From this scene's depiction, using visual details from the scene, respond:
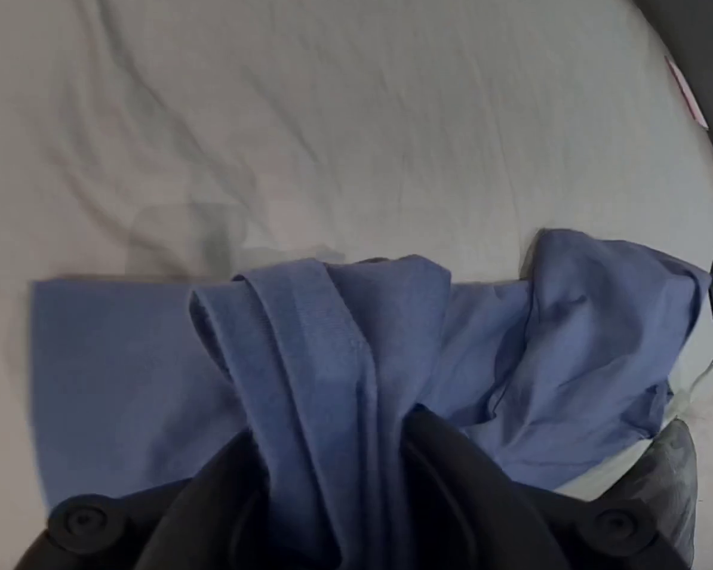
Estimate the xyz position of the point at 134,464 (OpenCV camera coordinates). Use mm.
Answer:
(-88, 76, 107)

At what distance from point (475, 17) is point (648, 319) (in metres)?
0.275

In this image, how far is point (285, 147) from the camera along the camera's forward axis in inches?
6.05

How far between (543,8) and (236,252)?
0.447 m

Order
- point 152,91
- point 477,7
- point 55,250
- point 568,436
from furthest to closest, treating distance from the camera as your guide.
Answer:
point 477,7 > point 568,436 > point 152,91 > point 55,250

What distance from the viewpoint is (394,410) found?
0.095 meters

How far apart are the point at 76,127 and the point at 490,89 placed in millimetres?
266

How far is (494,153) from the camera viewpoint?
19.9 cm

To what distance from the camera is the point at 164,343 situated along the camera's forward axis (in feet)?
0.410

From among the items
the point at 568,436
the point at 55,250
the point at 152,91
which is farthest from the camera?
the point at 568,436

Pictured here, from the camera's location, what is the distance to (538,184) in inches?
8.26

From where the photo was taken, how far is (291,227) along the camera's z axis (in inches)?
5.92

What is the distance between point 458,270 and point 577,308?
7.5cm

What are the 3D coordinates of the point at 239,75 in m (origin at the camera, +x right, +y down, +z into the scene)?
(-0.063, -0.110, 0.149)

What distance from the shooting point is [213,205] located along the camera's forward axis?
13.9 cm

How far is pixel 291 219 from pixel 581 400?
188 mm

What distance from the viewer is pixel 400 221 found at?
0.169 metres

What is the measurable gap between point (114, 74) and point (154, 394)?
6.39 inches

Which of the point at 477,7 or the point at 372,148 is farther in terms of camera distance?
the point at 477,7

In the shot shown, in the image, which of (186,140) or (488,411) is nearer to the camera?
(186,140)

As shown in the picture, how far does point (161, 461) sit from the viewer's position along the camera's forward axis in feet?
0.368

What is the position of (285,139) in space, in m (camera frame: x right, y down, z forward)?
(-0.035, -0.071, 0.154)

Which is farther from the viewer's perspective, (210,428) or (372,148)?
(372,148)
